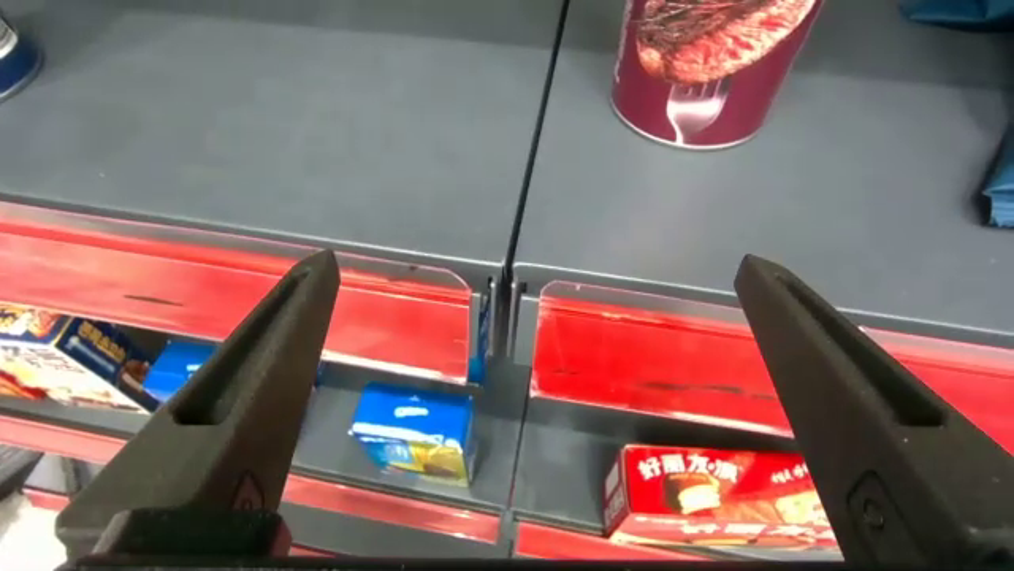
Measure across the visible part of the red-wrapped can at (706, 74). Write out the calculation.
True span ≈ 6.7 cm
Opposite edges: (615, 74), (786, 74)
Span in the image = 786 − 615 = 171 px
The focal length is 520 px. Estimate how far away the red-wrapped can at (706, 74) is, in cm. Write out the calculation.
Distance from the camera = focal length × true span / span in the image = 520 × 6.7 / 171 = 20.4 cm
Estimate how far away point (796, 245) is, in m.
0.20
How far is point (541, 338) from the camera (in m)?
0.19
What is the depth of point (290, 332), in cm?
9.2
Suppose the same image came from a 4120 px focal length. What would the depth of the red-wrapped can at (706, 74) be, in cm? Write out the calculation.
Distance from the camera = focal length × true span / span in the image = 4120 × 6.7 / 171 = 161.4 cm
